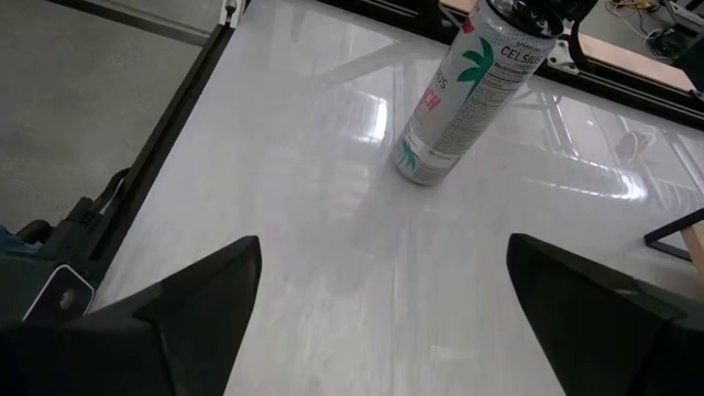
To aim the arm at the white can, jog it 0.07 meters right and 0.04 meters up.
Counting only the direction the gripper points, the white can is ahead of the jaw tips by 0.16 meters.
